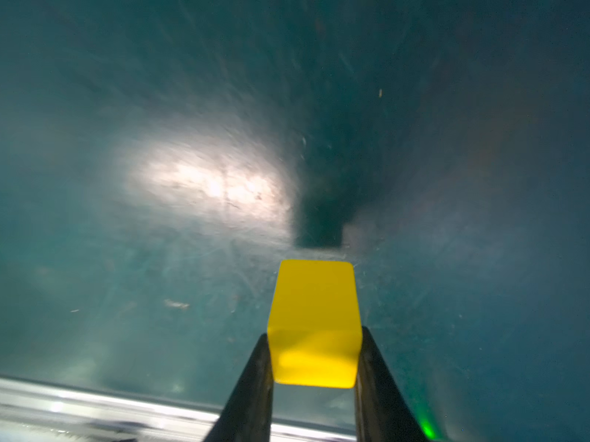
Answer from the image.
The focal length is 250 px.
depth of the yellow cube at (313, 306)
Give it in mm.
85 mm
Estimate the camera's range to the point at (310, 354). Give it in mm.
83 mm
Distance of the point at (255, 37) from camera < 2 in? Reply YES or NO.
NO
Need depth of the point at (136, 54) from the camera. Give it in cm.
9.2 cm
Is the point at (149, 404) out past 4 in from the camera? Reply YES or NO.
YES
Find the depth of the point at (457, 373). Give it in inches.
7.2 in
